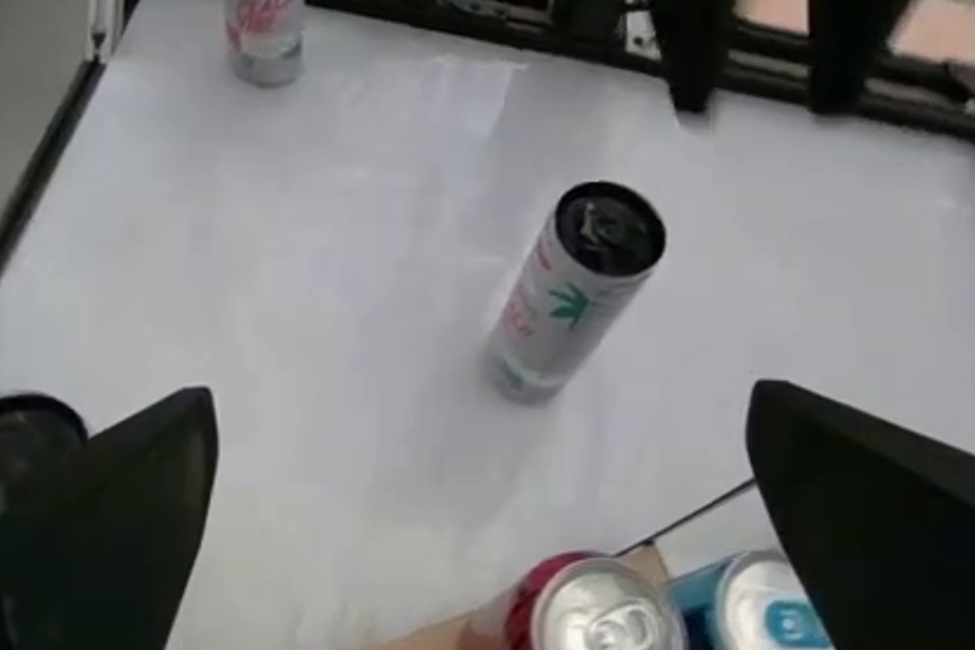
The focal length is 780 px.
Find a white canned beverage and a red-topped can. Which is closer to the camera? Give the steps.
White canned beverage: pixel (602, 244), depth: about 36.0 cm
Red-topped can: pixel (576, 644), depth: about 26.4 cm
Depths: 26.4 < 36.0
Closer to the camera: red-topped can
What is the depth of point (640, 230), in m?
0.36
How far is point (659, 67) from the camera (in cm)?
63.9
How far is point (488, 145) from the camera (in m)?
0.59
